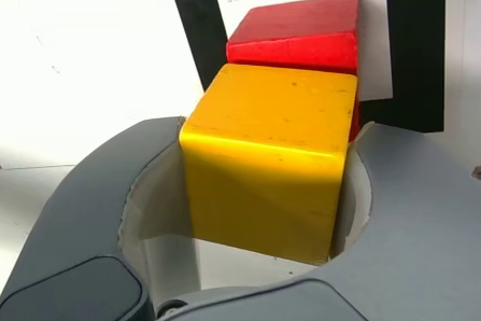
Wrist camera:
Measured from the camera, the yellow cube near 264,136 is 10.3 centimeters away.
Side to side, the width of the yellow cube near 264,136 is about 4.0 centimeters.
